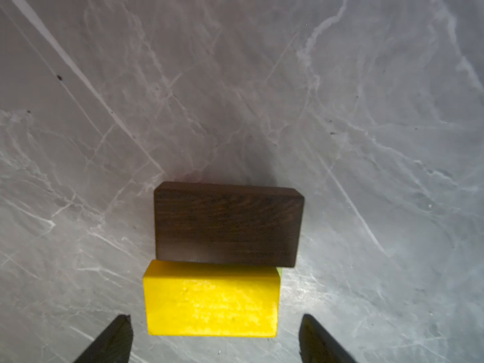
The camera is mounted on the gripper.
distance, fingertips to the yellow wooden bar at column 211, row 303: 10 mm
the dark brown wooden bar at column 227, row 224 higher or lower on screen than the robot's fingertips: higher
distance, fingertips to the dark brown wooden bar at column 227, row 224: 42 mm
